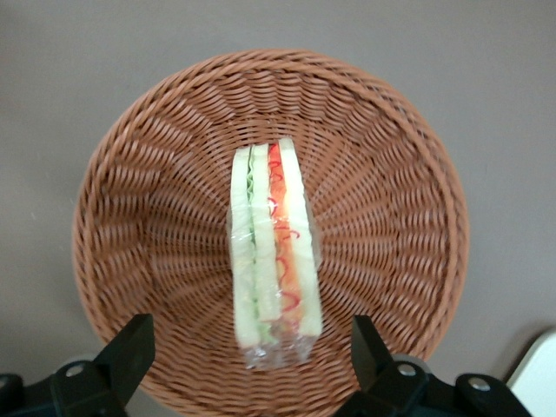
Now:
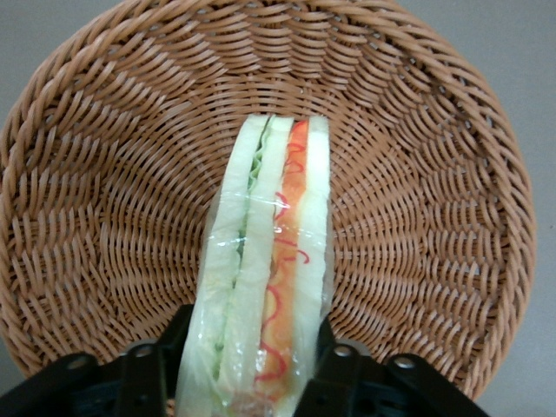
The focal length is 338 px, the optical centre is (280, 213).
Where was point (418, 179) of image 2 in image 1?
[371, 161]
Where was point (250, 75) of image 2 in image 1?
[229, 121]
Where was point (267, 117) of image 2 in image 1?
[249, 148]
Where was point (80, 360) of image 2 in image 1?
on the gripper
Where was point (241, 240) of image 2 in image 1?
[252, 233]
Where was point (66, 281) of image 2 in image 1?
[137, 303]
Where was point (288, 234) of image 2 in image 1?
[282, 222]
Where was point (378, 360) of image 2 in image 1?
[382, 305]
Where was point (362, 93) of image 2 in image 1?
[311, 112]
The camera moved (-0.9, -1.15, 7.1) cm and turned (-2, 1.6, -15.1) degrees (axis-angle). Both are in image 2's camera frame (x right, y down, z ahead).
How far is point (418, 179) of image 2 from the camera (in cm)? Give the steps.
Match in image 1: (371, 161)
Lens distortion: small
Corrected for the turn = (371, 161) rotated by (2, -1.6, 15.1) degrees = (373, 174)
Shift in x = 373 − 418 = -45 px
Pixels from centre = 373 − 280 = 93 px
Depth = (focal length × move right − pixels from centre × move ahead) / shift = (338 × (-0.9) − 93 × 7.1) / (-45) = (-304.2 − 660.3) / (-45) = -964.5 / (-45) = 21.4 cm
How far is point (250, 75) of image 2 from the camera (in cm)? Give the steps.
Match in image 1: (229, 121)
Lens distortion: small
Corrected for the turn = (229, 121) rotated by (2, -1.6, 15.1) degrees = (247, 96)
Shift in y = 96 − 75 = 21 px
Pixels from centre = 96 − 213 = -117 px
Depth = (focal length × move down − pixels from centre × move ahead) / shift = (338 × (-1.15) − (-117) × 7.1) / 21 = (-388.7 − (-830.7)) / 21 = 442 / 21 = 21.0 cm
